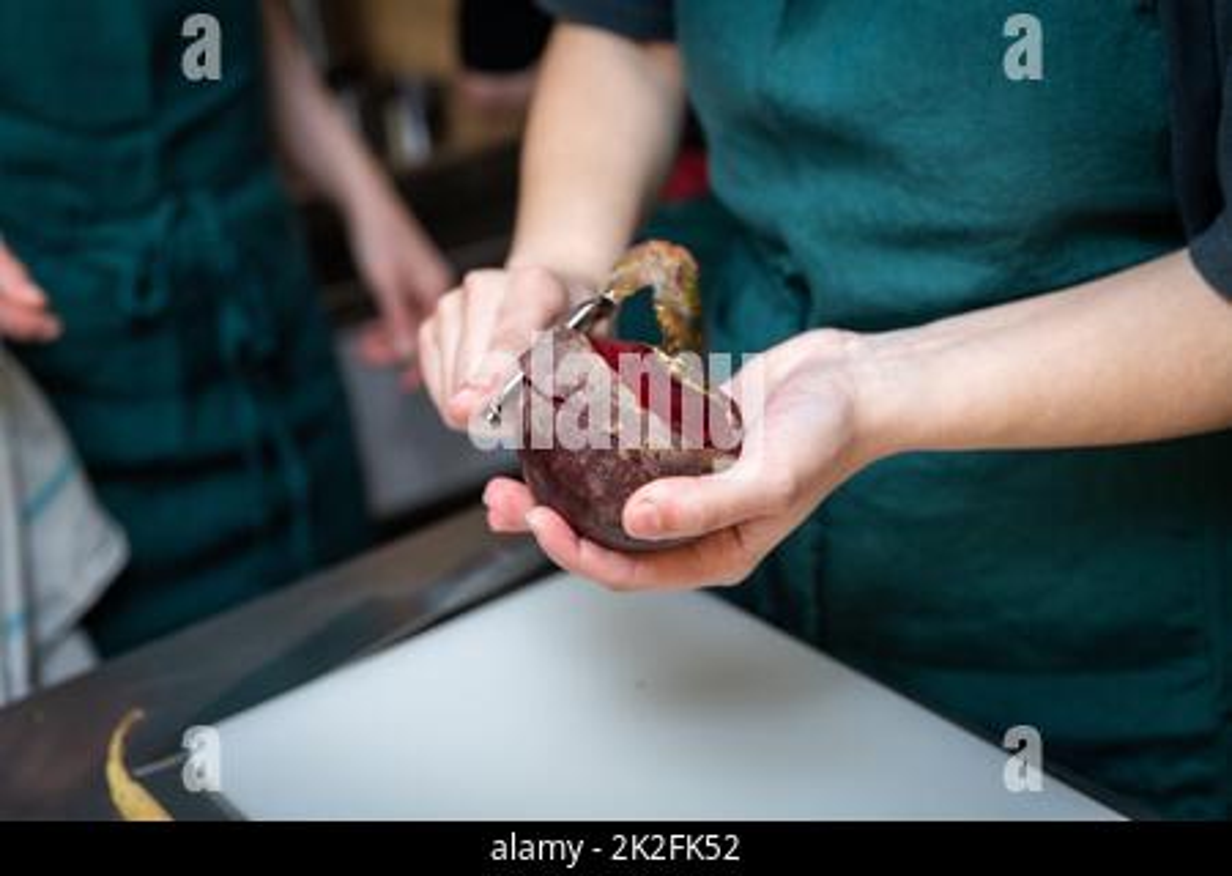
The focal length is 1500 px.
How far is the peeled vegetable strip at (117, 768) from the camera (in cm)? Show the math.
Edge pixels: (130, 710), (161, 821)
True size ≈ 6.1 cm
Size in the image = √((161 - 130)² + (821 - 710)²) = 115 px
Depth = focal length · true size / size in the image = 1500 · 6.1 / 115 = 79.6 cm
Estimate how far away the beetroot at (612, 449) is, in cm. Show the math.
Edge pixels: (518, 439), (738, 439)
True size ≈ 9.7 cm
Size in the image = 738 - 518 = 220 px
Depth = focal length · true size / size in the image = 1500 · 9.7 / 220 = 66.1 cm
